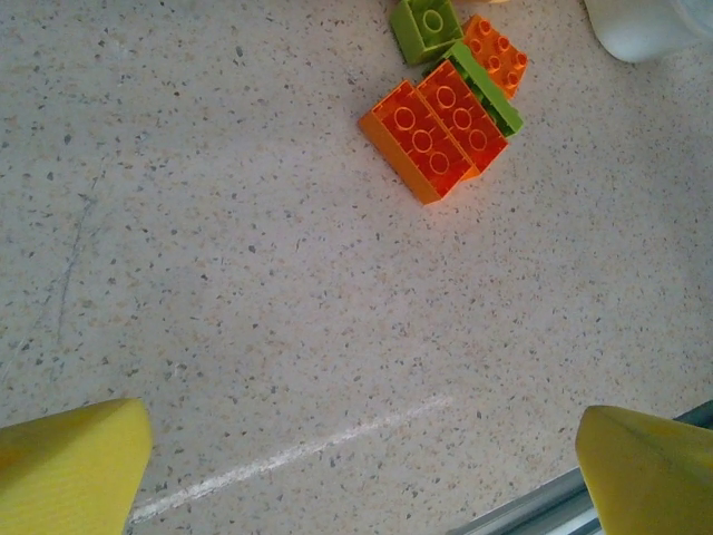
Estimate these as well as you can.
Question: Which of the orange lego at 404,128 and the small orange plastic brick at 494,50 is closer to the fingertips of the robot arm? Reply in plain English.
Answer: The answer is the orange lego.

Question: Compute the x-y correction (gripper frame, no approach) needed to point the gripper at the green brick at 488,94. Answer in centimetres. Reply in plain English.
Answer: Translate 7.2cm right and 4.8cm up.

Question: Project the fingertip-to-green brick at 488,94 vector onto the approach axis: how long is it (centimetres)? Reply in plain English.
Answer: I'd say 20.4cm.

